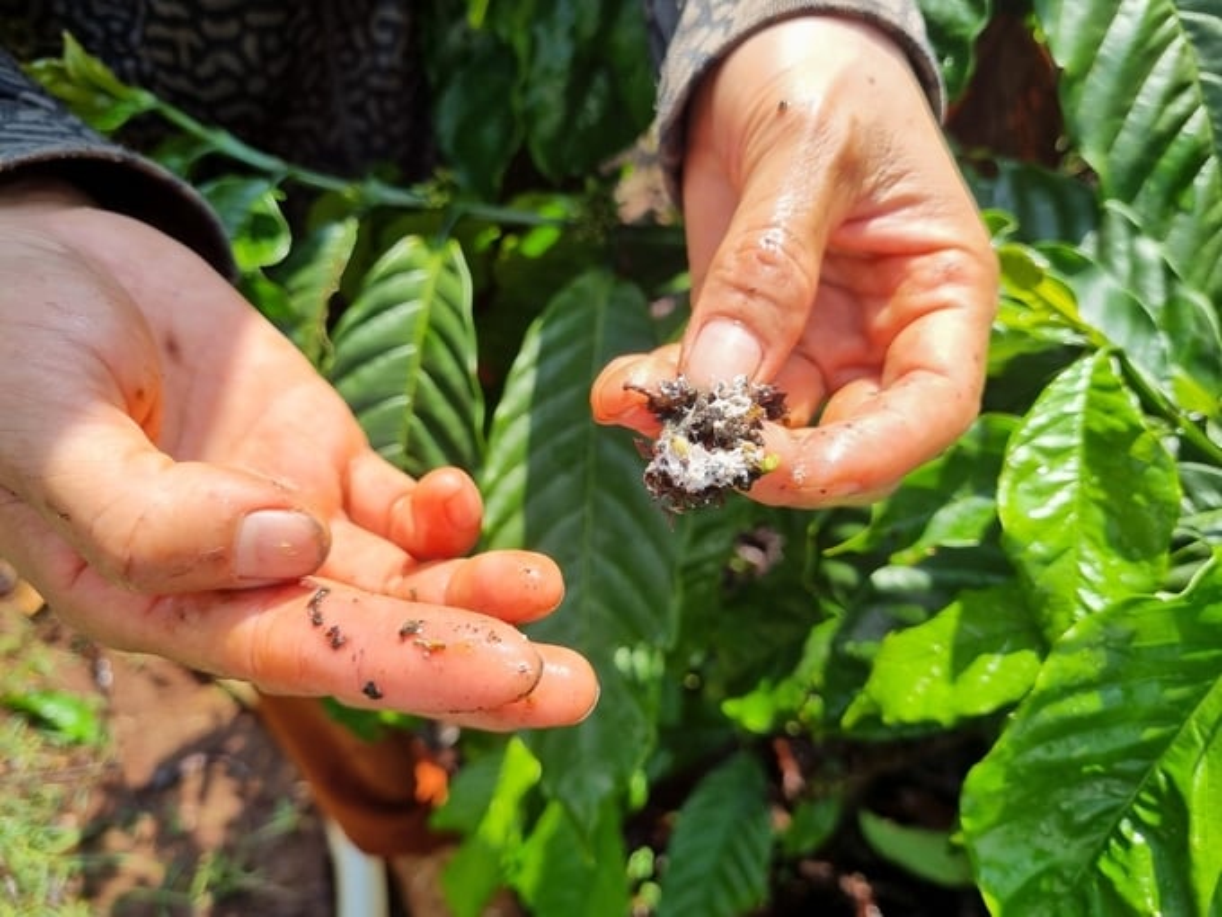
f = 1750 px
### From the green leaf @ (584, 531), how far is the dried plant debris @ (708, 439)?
~85 millimeters

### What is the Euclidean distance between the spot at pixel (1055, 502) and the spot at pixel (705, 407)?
~74 millimeters

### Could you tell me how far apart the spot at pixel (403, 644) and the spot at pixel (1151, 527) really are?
~152 millimeters

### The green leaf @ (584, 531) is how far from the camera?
~426 millimeters

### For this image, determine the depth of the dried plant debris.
~348 millimeters

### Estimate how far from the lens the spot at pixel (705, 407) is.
~345 millimeters

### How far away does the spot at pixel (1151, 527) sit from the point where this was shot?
~352 millimeters

